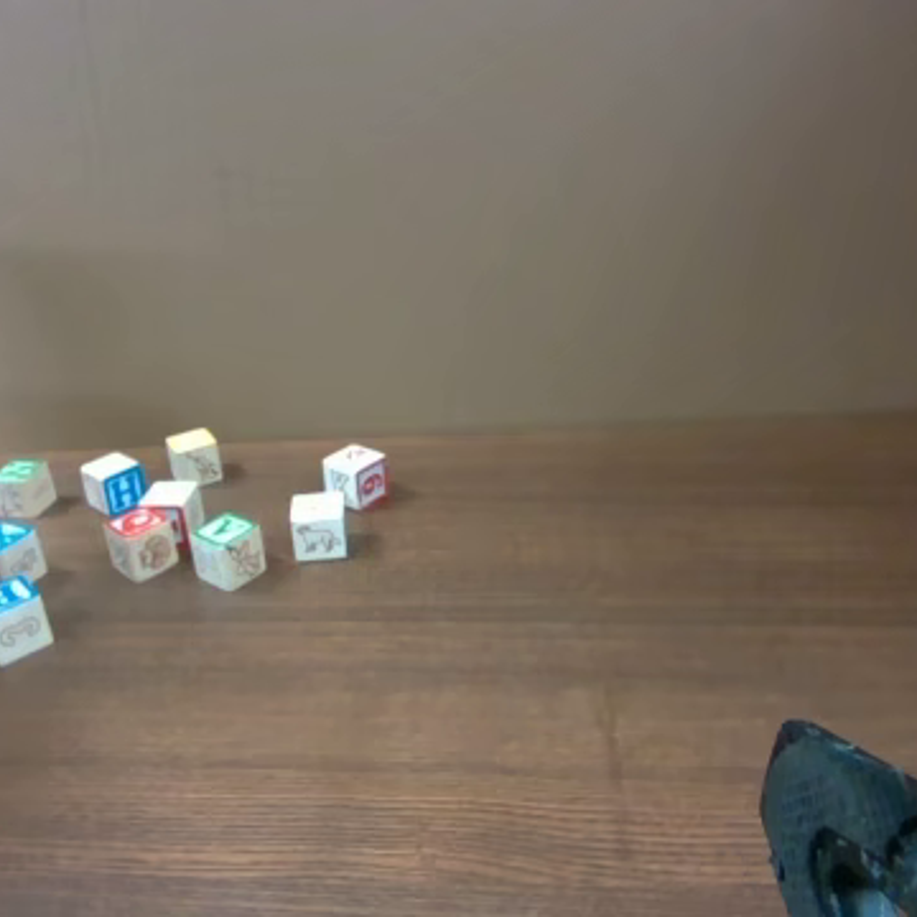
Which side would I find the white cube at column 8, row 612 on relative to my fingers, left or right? left
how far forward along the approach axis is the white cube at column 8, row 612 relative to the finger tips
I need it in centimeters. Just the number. 26.8
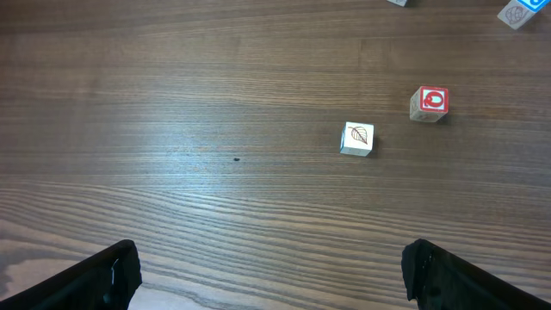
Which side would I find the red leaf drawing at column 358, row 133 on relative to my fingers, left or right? right
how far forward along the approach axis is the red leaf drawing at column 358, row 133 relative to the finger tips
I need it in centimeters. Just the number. 21.3
